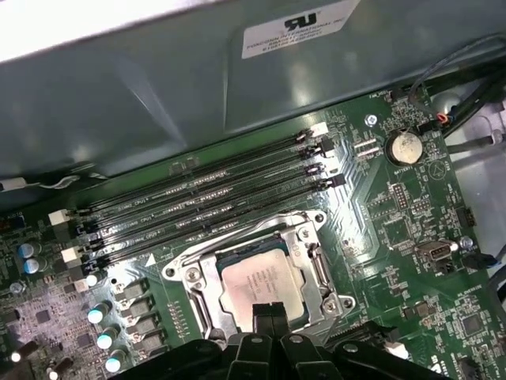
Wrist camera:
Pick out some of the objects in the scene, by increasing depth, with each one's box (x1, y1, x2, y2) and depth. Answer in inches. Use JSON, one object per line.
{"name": "silver metal screw", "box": [343, 344, 358, 353], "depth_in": 3.9}
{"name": "black cable", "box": [408, 33, 506, 116], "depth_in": 6.3}
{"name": "silver metal screw", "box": [185, 268, 201, 282], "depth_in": 7.1}
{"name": "metal CPU socket bracket", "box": [162, 211, 356, 340], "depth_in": 7.1}
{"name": "silver metal screw", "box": [323, 299, 337, 314], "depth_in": 7.4}
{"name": "green motherboard", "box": [0, 90, 506, 380], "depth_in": 7.6}
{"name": "silver metal screw", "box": [364, 115, 378, 127], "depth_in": 7.7}
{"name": "silver metal screw", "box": [459, 236, 474, 249], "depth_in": 7.9}

